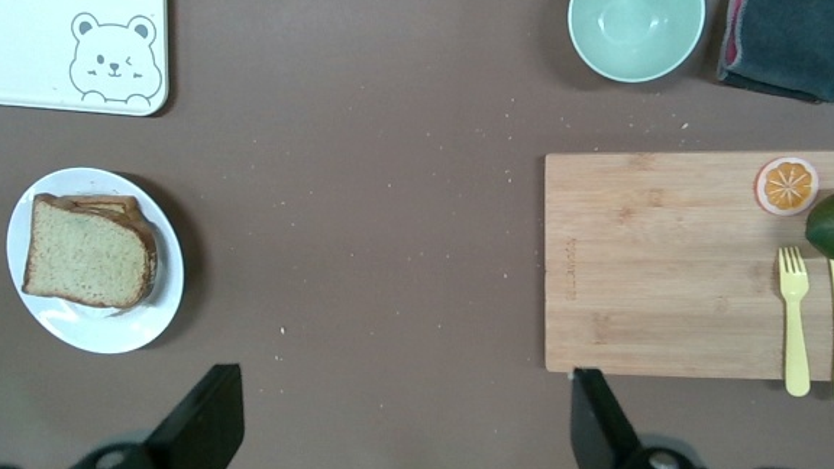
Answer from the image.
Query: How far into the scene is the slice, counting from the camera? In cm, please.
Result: 61.4 cm
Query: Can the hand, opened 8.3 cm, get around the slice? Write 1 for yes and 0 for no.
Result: 0
